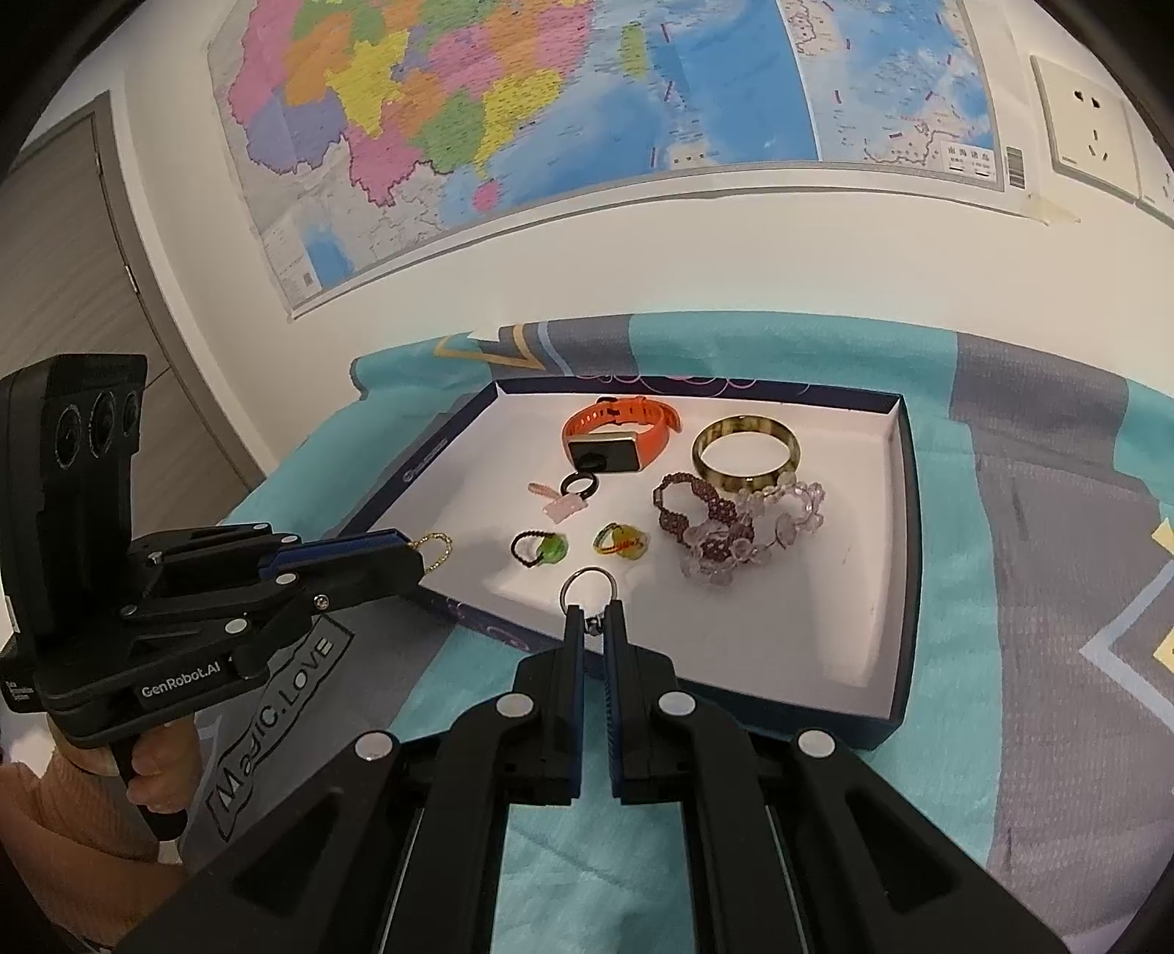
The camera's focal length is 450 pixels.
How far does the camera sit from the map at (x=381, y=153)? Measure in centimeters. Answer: 32.2 centimeters.
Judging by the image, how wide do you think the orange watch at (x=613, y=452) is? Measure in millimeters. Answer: 64 millimeters.
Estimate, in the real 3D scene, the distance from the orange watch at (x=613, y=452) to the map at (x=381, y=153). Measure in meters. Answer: 0.414 meters.
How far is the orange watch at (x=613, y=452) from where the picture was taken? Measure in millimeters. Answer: 256 millimeters.
